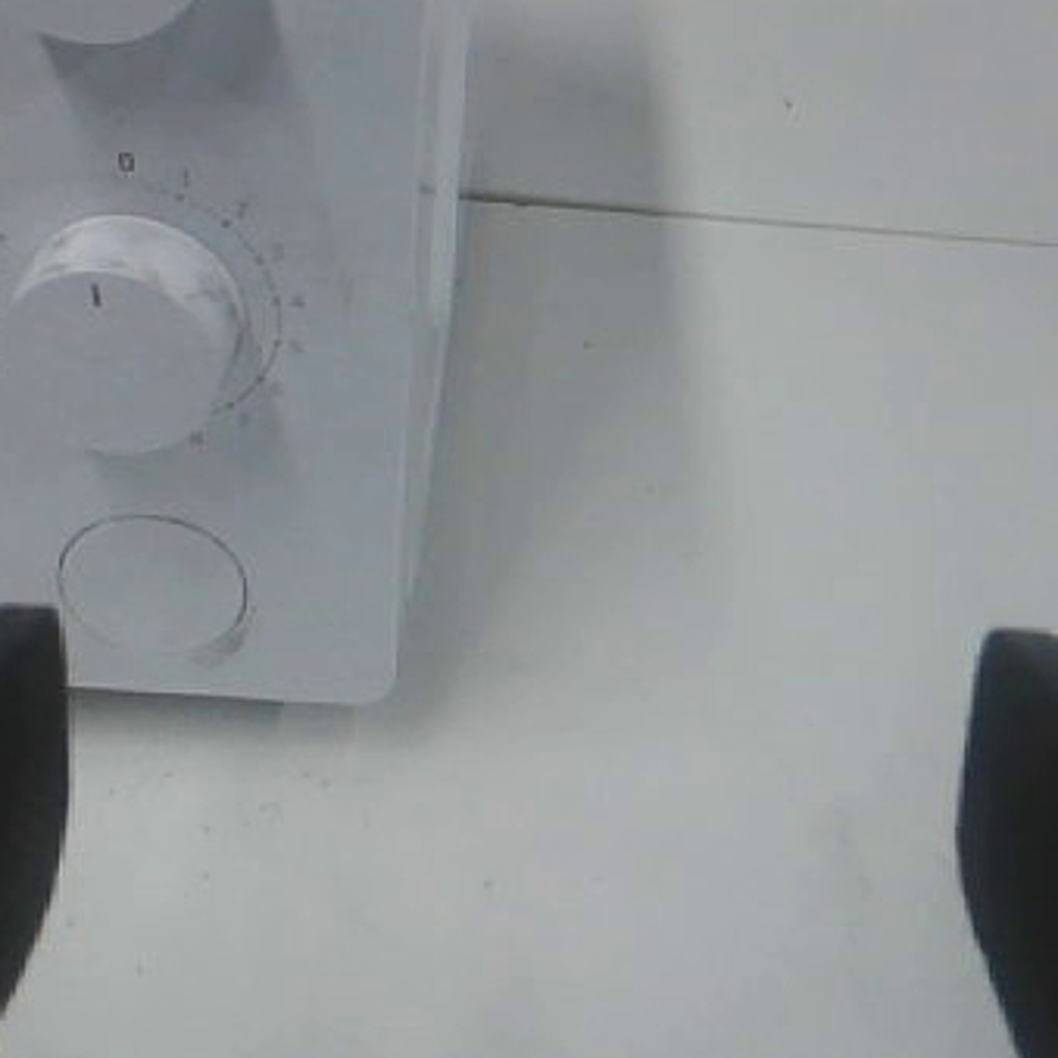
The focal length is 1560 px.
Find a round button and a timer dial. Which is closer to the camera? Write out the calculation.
Round button: pixel (154, 591), depth: about 29.9 cm
Timer dial: pixel (113, 323), depth: about 24.8 cm
Depths: 24.8 < 29.9
Answer: timer dial
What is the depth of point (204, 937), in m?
0.287
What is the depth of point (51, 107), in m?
0.245
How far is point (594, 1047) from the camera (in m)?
0.274
